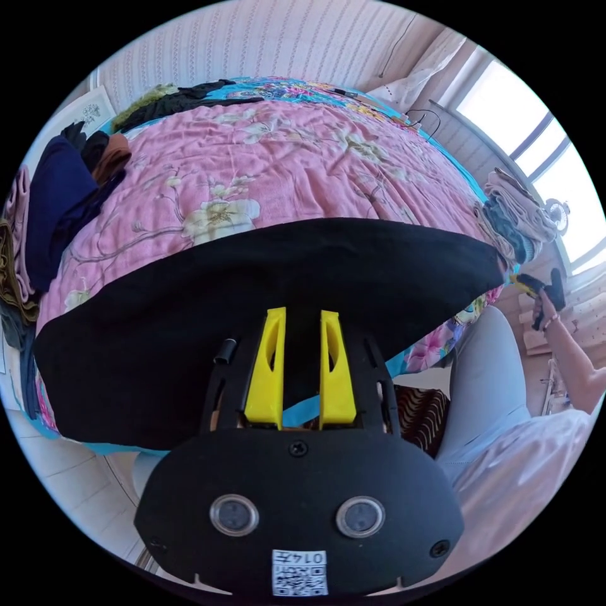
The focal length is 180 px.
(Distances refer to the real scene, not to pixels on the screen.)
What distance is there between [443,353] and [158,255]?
499 millimetres

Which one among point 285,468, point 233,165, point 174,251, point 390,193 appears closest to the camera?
point 285,468

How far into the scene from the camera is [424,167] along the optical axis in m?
0.395

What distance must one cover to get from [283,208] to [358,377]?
0.222 m

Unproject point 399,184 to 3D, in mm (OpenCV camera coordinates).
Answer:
(209, -274, 303)

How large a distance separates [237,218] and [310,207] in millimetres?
102

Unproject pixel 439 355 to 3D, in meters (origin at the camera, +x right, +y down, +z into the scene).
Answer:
(0.268, 0.093, 0.288)

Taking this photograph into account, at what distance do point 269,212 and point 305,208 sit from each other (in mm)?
51

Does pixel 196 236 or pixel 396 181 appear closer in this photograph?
pixel 196 236

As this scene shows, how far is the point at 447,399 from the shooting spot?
279 mm

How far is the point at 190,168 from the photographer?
20.3 centimetres

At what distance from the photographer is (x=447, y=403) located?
0.895 ft

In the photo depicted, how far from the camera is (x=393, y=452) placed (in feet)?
0.139

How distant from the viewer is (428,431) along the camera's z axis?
241 millimetres

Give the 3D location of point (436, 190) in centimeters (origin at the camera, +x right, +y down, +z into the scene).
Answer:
(36.8, -33.1, 34.6)

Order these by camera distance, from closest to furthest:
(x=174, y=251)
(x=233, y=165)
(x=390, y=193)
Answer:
(x=174, y=251), (x=233, y=165), (x=390, y=193)

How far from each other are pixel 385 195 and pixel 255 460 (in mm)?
392

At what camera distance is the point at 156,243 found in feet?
0.541

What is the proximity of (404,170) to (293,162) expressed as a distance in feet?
1.024

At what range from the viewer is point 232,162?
0.750ft

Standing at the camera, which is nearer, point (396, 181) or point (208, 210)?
point (208, 210)

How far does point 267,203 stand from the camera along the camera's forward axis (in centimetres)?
20.8

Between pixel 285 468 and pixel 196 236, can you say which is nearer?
pixel 285 468
